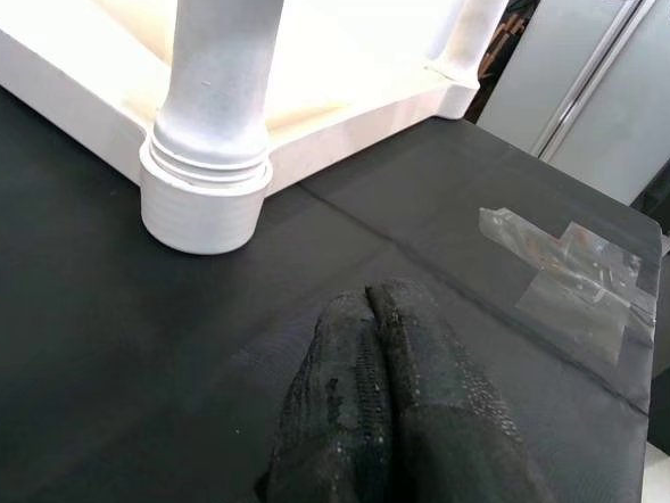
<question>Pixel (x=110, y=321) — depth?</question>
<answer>17.0 cm.</answer>
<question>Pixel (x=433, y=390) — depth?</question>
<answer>6.1 cm.</answer>
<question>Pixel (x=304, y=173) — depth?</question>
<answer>29.8 cm.</answer>
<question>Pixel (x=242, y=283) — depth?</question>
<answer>20.6 cm.</answer>
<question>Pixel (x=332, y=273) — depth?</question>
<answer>23.9 cm.</answer>
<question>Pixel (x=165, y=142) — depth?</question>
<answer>17.7 cm.</answer>
